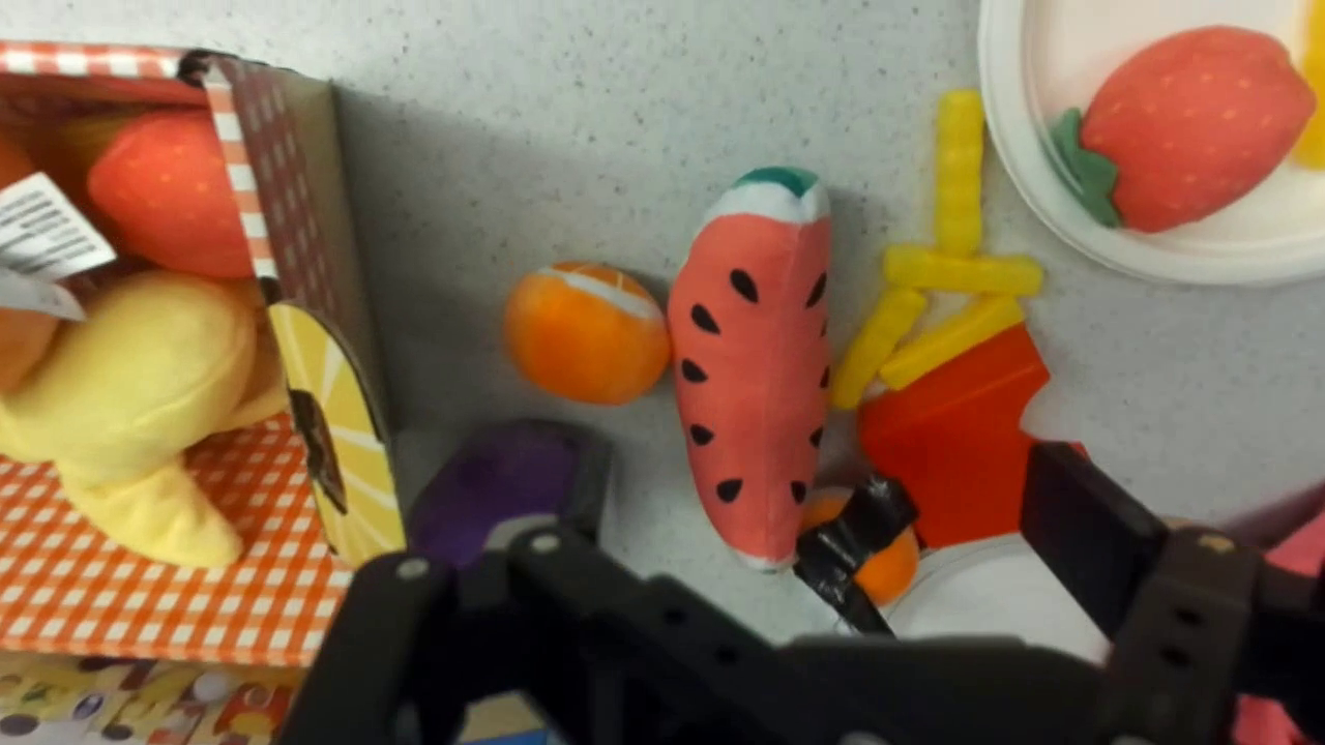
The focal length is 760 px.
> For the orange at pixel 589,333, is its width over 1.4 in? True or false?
True.
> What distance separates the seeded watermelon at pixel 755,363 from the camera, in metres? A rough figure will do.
0.23
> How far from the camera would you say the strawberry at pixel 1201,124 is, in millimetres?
187
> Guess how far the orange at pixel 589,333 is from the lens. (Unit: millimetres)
238
